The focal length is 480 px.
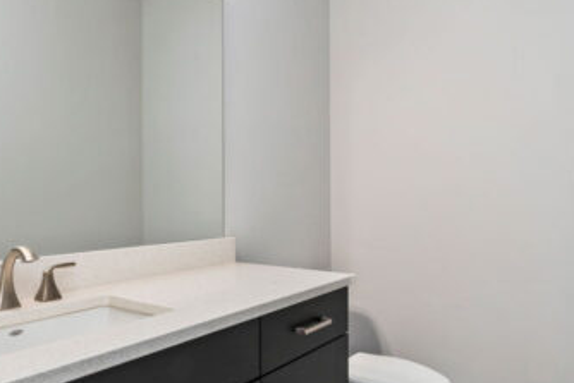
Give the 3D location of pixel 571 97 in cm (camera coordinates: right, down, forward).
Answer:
(112, -37, 188)

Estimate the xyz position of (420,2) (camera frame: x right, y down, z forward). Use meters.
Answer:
(0.63, -0.88, 2.26)

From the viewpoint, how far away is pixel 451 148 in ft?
7.09

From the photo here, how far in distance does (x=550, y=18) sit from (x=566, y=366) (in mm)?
1400

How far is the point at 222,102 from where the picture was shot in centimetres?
189

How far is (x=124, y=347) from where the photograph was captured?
0.84 meters

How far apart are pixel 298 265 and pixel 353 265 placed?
1.13 ft

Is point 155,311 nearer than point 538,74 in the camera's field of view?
Yes

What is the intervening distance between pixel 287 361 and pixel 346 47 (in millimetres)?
1740

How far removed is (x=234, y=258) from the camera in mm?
1916

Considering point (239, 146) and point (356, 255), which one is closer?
point (239, 146)

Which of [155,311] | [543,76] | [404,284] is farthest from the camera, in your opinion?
[404,284]

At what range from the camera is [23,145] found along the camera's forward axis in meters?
1.30

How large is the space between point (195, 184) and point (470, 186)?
119 centimetres

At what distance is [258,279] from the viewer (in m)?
1.50

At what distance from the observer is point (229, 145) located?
6.29 feet

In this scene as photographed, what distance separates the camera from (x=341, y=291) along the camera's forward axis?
155 cm

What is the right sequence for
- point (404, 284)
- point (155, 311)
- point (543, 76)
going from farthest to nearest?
point (404, 284)
point (543, 76)
point (155, 311)

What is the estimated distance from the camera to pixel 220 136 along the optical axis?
1.88m

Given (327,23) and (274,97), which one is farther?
(327,23)

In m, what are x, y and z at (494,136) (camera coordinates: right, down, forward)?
(0.89, -0.24, 2.05)

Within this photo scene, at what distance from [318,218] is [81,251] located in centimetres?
128

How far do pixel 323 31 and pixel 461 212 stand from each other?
116 cm
